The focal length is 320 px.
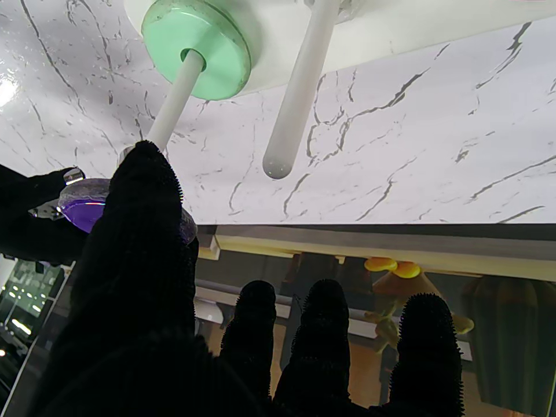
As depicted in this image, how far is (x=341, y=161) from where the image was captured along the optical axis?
0.30 metres

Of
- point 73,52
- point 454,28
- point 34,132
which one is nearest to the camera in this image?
point 454,28

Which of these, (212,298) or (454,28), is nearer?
(454,28)

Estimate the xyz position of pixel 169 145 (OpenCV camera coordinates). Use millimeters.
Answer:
(-127, -73, 359)

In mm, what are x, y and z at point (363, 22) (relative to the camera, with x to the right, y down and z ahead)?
(36, -79, 143)

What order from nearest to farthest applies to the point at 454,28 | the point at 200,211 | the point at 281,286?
1. the point at 454,28
2. the point at 200,211
3. the point at 281,286

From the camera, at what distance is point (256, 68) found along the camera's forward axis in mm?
179

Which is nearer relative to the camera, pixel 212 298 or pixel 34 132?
pixel 34 132

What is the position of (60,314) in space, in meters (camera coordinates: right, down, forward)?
(-0.816, 0.397, 1.080)

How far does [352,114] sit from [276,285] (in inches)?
20.98

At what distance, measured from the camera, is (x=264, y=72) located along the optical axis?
0.18 meters

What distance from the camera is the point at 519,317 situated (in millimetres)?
495

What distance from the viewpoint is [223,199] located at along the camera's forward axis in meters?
0.47

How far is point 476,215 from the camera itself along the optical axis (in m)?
0.33

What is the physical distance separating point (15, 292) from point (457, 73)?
568.9 centimetres

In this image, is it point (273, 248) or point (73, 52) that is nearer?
point (73, 52)

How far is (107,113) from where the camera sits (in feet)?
1.06

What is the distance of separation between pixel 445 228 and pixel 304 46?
55.0 centimetres

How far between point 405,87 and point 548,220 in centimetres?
20.1

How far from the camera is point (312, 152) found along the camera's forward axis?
30.3cm

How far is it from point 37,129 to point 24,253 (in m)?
0.24

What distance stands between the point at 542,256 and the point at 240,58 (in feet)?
1.82

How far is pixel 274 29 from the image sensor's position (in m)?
0.15
